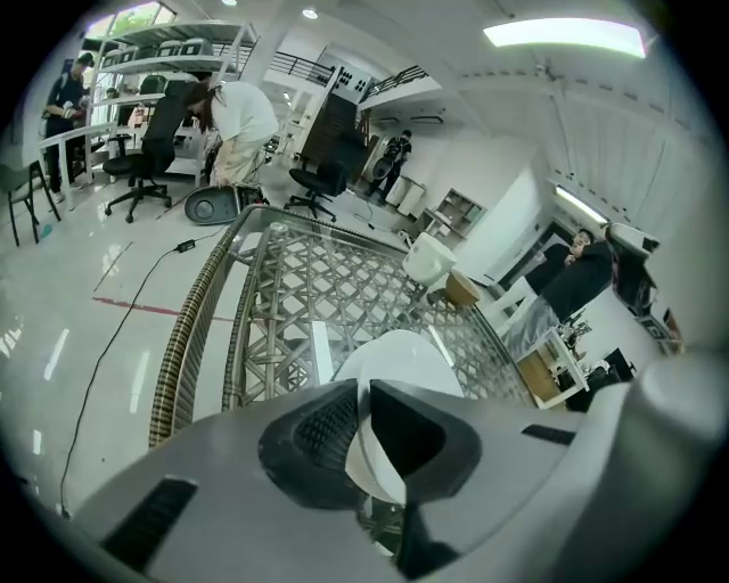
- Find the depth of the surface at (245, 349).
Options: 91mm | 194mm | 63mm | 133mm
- 133mm
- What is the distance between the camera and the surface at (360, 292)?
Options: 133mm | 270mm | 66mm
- 270mm
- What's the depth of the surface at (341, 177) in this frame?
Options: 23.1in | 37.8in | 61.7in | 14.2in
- 61.7in
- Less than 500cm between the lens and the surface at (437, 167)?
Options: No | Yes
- Yes
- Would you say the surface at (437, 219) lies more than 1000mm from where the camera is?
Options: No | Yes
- Yes
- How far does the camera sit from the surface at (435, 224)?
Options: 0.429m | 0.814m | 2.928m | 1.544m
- 2.928m
